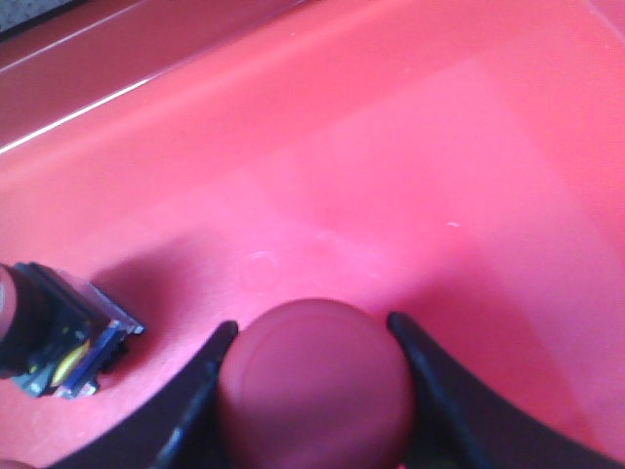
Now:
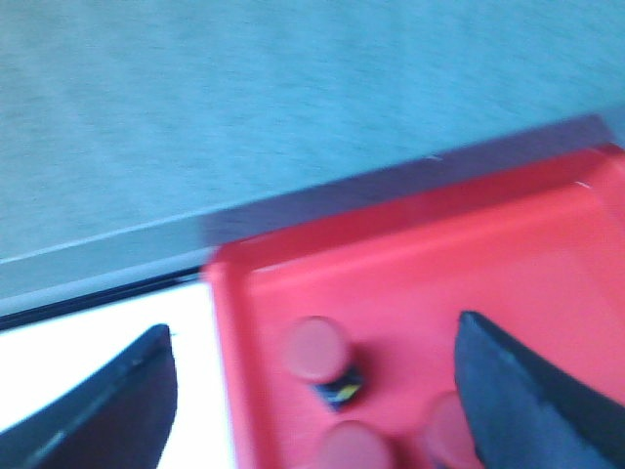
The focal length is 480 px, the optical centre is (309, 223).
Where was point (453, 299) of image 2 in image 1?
[295, 149]
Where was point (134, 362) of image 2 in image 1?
on the gripper
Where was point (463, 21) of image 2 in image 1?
out of view
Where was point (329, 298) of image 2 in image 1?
[89, 189]
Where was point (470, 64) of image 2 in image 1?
out of view
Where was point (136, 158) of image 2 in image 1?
out of view
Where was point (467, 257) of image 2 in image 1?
[313, 75]
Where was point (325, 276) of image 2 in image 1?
[80, 152]
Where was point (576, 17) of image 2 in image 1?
out of view
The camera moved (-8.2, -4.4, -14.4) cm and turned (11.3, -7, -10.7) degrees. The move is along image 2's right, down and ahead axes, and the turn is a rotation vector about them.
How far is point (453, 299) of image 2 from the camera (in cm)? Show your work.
Same point in image 1: (295, 149)
Lens distortion: small
Corrected for the turn = (295, 149) rotated by (-11.3, 7, 10.7) degrees = (359, 248)
Disparity in x = 359 - 453 = -94 px
Pixels from centre = 359 - 309 = 50 px
Depth = (focal length * move right - pixels from centre * move ahead) / disparity = (480 * (-8.2) - 50 * (-14.4)) / (-94) = (-3936 - (-720)) / (-94) = -3216 / (-94) = 34.2 cm
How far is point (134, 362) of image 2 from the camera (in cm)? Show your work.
Same point in image 1: it moves with the camera, so can't triangulate
Depth by eye ~ 9.2 cm
